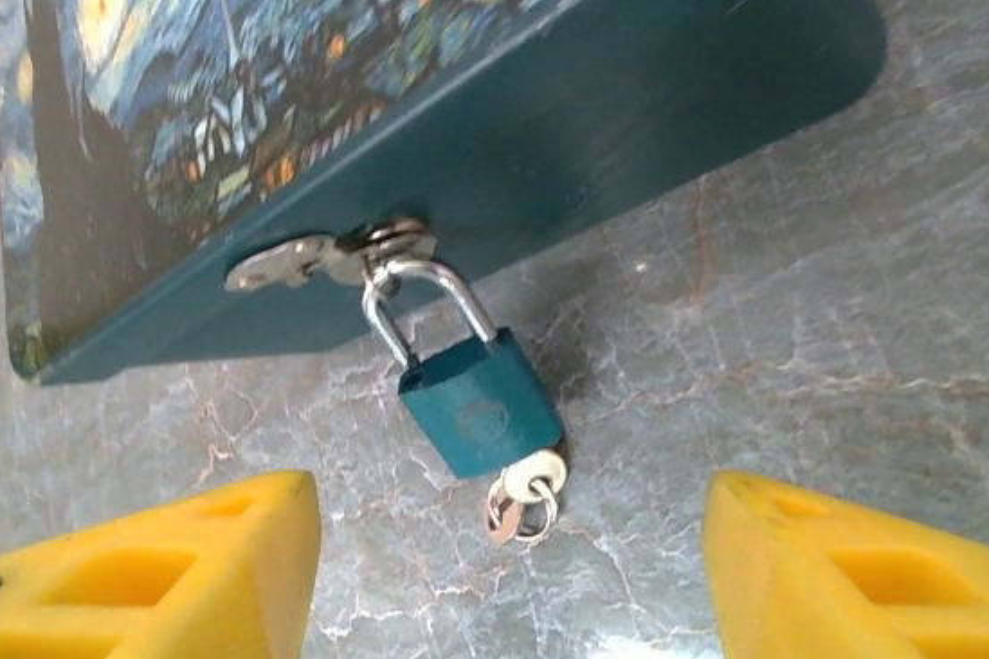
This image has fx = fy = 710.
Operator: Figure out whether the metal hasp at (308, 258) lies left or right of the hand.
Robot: Left
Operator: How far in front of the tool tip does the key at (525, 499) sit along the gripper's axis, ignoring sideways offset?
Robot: 43 millimeters
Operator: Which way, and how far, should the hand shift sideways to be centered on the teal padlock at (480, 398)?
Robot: Left: 6 millimeters
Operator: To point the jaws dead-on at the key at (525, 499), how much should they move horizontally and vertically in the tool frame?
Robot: Right: 3 millimeters / down: 44 millimeters
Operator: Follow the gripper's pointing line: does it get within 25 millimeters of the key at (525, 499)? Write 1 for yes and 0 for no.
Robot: 0
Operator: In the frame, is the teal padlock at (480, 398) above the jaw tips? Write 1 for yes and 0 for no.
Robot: 1
